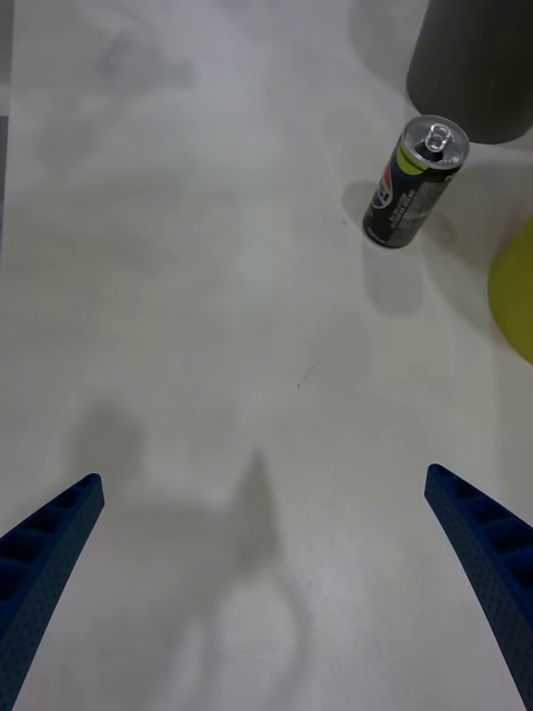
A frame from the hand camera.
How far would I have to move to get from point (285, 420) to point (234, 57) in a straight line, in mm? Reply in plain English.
The straight-line distance between point (285, 420) and point (234, 57) is 409 millimeters.

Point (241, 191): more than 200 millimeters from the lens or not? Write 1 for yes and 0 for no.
1

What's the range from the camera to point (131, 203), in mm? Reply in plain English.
The distance between the camera and point (131, 203) comes out to 388 millimeters.

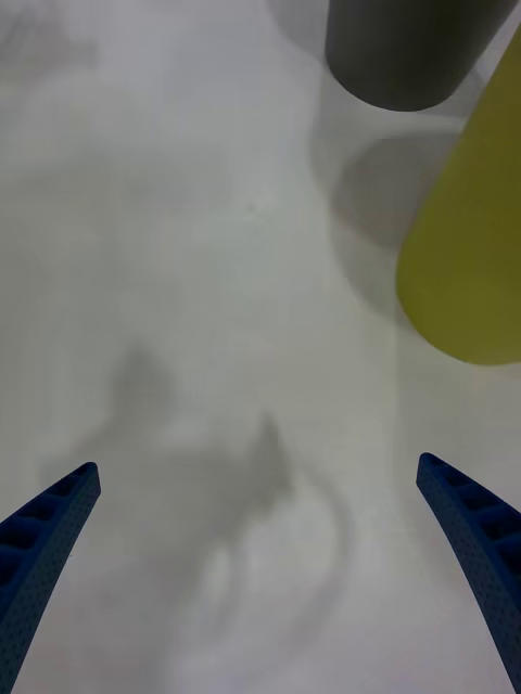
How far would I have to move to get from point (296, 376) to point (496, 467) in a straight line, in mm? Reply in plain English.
The straight-line distance between point (296, 376) and point (496, 467) is 182 millimeters.

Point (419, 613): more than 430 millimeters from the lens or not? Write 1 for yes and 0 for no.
0

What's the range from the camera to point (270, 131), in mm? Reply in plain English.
The distance between the camera and point (270, 131) comes out to 424 millimeters.

